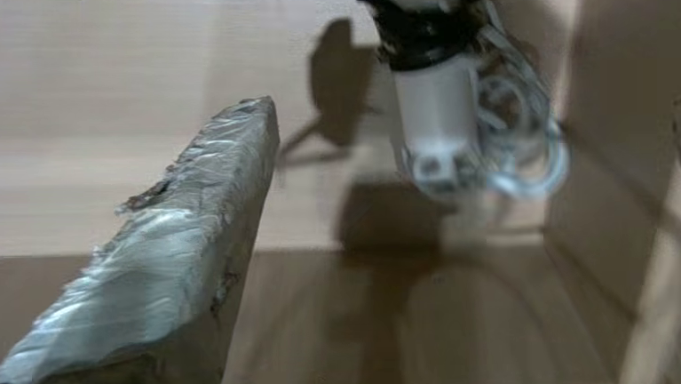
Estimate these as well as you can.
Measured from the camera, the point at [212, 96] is 29.9 cm away.
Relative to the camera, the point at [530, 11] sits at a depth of 26.1 cm.
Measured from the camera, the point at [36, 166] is 31.6 cm away.
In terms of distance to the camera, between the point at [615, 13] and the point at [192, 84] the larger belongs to the point at [192, 84].
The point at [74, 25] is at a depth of 28.0 cm.
